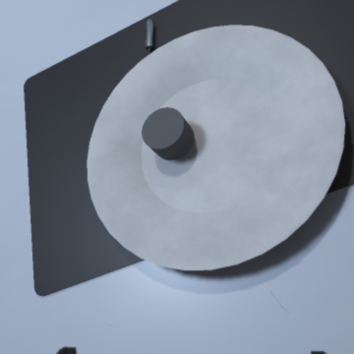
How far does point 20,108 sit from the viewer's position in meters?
0.430

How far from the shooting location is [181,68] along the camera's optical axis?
13.51 inches

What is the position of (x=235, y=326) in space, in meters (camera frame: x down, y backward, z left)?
(0.103, -0.257, -0.041)

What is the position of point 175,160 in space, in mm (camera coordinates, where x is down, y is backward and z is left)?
(-14, -318, 1)

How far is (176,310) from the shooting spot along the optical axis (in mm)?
278

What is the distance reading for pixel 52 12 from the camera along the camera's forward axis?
18.59 inches

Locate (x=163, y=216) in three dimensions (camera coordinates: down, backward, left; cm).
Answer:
(3.2, -29.9, 1.0)

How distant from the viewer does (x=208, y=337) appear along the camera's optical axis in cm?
26.2

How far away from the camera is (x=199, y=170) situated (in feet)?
1.003

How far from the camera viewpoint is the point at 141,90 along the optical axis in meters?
0.350

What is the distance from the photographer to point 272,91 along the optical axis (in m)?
0.302

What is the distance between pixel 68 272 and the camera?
0.325m
